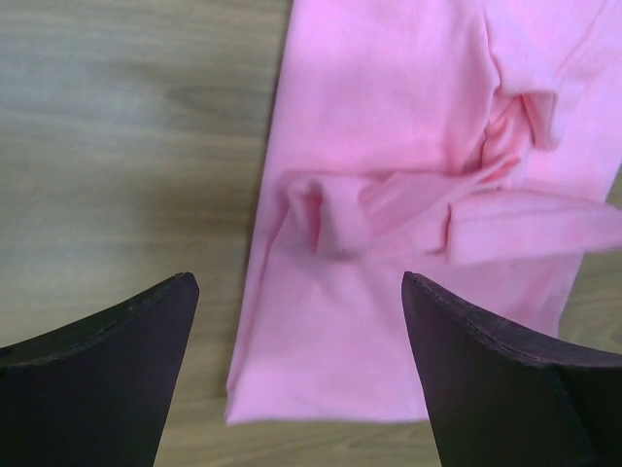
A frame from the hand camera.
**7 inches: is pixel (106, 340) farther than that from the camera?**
No

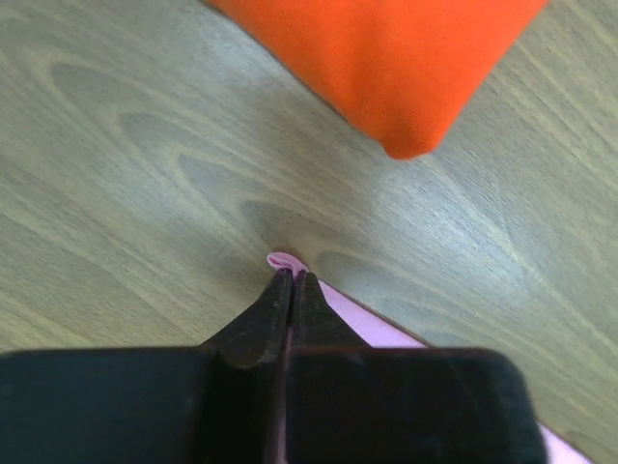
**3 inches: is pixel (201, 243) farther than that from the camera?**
Yes

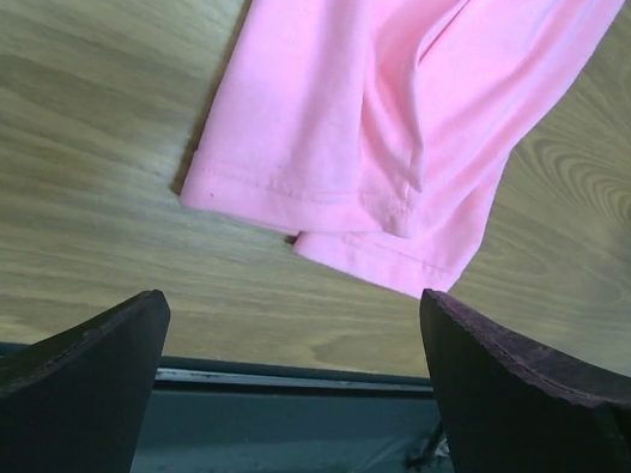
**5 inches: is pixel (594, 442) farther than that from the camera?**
No

